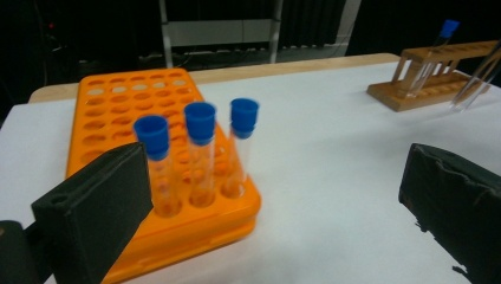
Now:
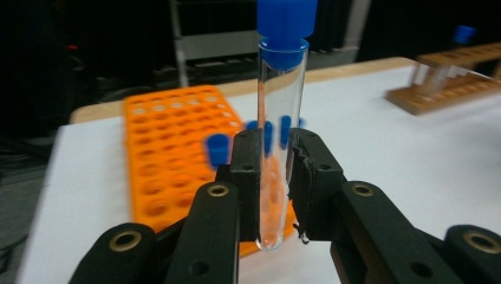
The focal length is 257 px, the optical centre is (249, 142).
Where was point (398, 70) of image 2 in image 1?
[385, 65]
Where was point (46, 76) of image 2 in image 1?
[18, 54]
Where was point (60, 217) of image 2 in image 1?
out of view
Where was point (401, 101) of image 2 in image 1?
[382, 96]
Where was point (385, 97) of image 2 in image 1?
[367, 91]
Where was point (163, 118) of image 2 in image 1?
[121, 101]
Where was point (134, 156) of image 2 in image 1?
[78, 140]
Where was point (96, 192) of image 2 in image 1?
[38, 179]
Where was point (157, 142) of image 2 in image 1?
[108, 126]
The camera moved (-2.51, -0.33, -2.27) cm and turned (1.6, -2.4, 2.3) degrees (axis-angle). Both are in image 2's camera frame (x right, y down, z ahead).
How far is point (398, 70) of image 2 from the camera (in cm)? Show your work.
Same point in image 1: (385, 65)
Lens distortion: small
With the camera's turn undone = (385, 65) rotated by (-1.6, 2.4, -2.3) degrees = (395, 65)
Shift in y = 65 - 70 = -5 px, too small to triangulate
Depth: about 57.2 cm
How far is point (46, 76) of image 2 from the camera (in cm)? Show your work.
Same point in image 1: (18, 54)
Lens distortion: small
With the camera's turn undone = (18, 54) rotated by (-1.6, 2.4, -2.3) degrees = (36, 74)
Shift in x = 36 - 46 = -10 px
Pixels from centre = 36 - 249 = -213 px
Depth = (focal length * move right - pixels from centre * move ahead) / shift = (257 * (-2.51) - (-213) * (-2.27)) / (-10) = (-645.07 - 483.51) / (-10) = -1128.58 / (-10) = 112.9 cm
